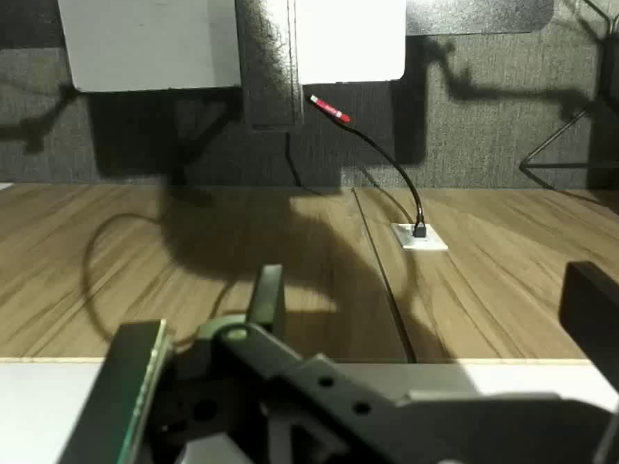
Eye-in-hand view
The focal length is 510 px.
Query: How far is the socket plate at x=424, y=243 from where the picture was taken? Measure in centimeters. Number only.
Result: 98
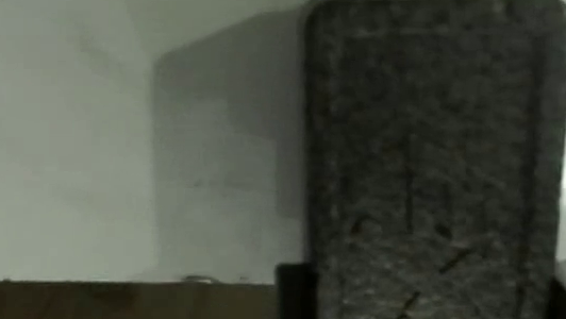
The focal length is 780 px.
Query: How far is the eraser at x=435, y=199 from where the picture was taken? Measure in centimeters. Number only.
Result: 15
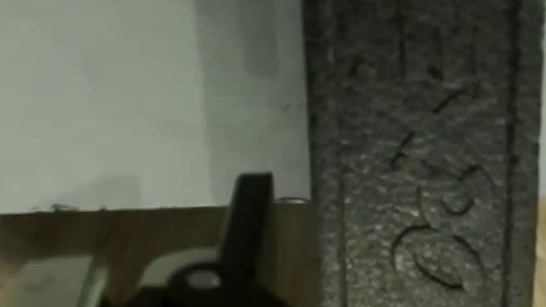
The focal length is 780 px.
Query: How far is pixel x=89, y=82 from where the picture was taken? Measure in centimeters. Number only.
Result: 19
